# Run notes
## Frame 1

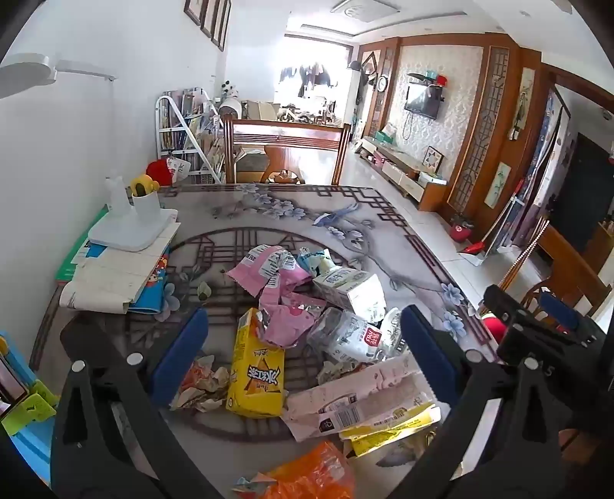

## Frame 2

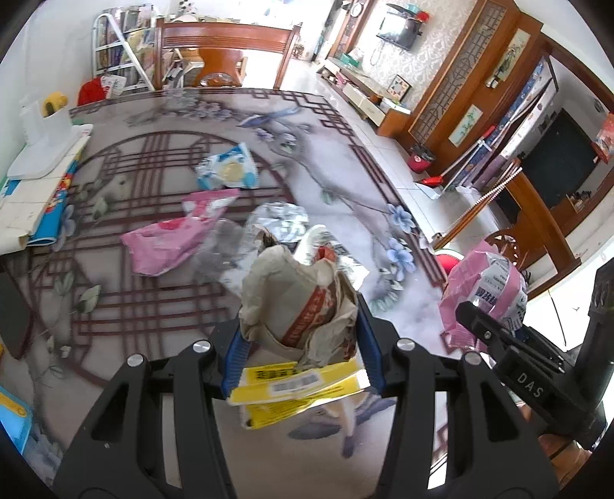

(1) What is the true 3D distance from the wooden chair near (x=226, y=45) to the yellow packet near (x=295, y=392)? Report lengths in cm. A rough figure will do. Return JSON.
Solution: {"answer_cm": 76}
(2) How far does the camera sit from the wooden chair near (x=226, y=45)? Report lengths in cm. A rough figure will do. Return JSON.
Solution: {"answer_cm": 46}
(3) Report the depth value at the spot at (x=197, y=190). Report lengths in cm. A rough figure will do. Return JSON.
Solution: {"answer_cm": 31}
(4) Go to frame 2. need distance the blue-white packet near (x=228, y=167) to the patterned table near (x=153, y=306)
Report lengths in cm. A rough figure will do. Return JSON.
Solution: {"answer_cm": 21}
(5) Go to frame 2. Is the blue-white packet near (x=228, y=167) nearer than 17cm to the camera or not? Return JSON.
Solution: {"answer": false}
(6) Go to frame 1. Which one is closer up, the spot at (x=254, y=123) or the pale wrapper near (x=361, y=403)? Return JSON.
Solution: {"answer": "pale wrapper near (x=361, y=403)"}
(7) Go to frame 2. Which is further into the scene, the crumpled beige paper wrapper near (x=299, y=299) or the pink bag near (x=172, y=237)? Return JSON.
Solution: {"answer": "pink bag"}
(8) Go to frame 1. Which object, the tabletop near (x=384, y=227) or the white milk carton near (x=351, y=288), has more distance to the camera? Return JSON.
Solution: {"answer": "tabletop"}
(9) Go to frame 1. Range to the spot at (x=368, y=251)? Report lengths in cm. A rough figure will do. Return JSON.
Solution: {"answer_cm": 52}
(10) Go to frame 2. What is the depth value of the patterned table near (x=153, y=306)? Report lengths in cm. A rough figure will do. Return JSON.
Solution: {"answer_cm": 21}
